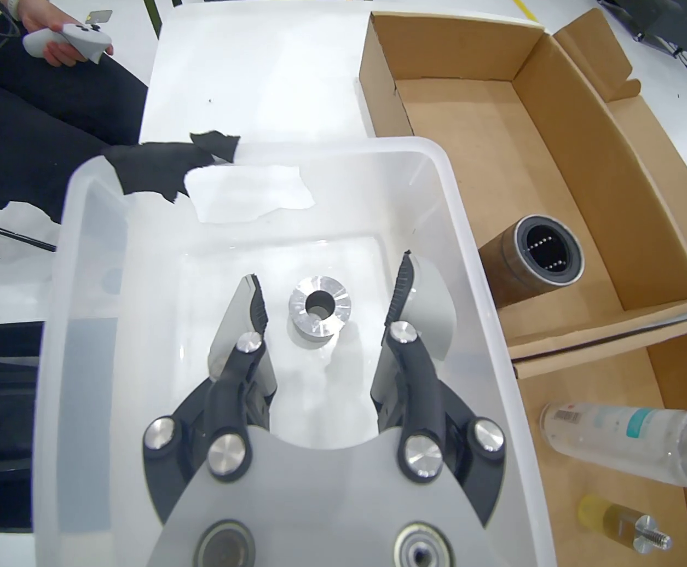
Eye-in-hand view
Query: camera distance: the white table at (258, 79) less than the dark linear bearing at (534, 265)?
Result: No.
Query: Please compare the surface at (307, 381) and the surface at (257, 132) and say which is nearer to the camera.
Result: The surface at (307, 381).
Query: What's the depth of the surface at (583, 311) in this frame, in inches?
Result: 9.1 inches.
